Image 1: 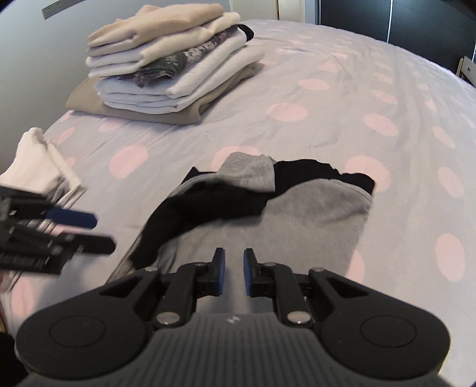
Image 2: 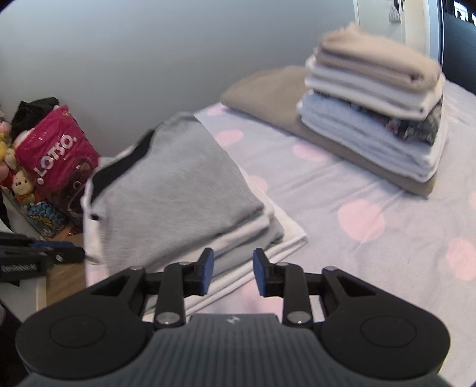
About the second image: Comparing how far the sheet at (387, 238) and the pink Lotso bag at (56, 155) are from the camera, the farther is the pink Lotso bag.
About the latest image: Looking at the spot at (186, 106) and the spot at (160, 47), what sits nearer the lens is the spot at (160, 47).
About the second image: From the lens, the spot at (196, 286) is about 9 cm away.
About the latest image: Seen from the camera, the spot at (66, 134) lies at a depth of 88 cm.
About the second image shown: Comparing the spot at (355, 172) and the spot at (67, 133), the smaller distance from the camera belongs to the spot at (355, 172).
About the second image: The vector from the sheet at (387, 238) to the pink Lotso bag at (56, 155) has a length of 129 cm.
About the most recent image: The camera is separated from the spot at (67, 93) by 90 cm.
